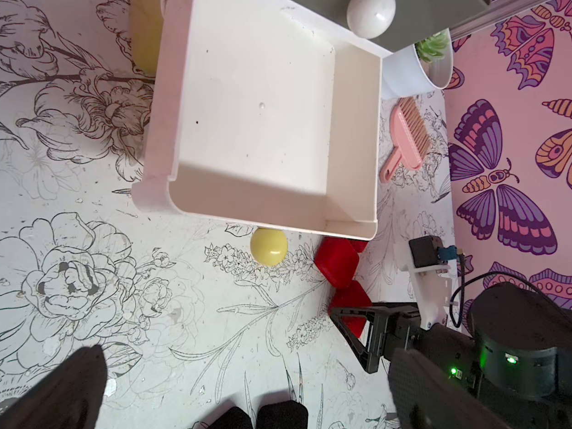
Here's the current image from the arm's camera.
to get to the white knob, which way does the gripper go and how far on each axis
A: left 7.3 centimeters, down 10.0 centimeters and forward 14.7 centimeters
B: left 7.3 centimeters, up 10.0 centimeters and forward 14.7 centimeters
C: right 7.3 centimeters, down 10.0 centimeters and forward 14.7 centimeters
D: right 7.3 centimeters, up 10.0 centimeters and forward 14.7 centimeters
D
